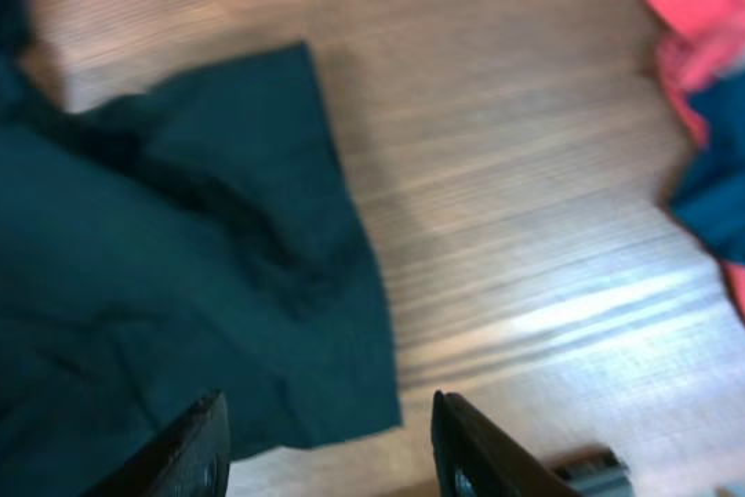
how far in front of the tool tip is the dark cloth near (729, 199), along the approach Approx. 183 mm.
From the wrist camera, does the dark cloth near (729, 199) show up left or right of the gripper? Right.
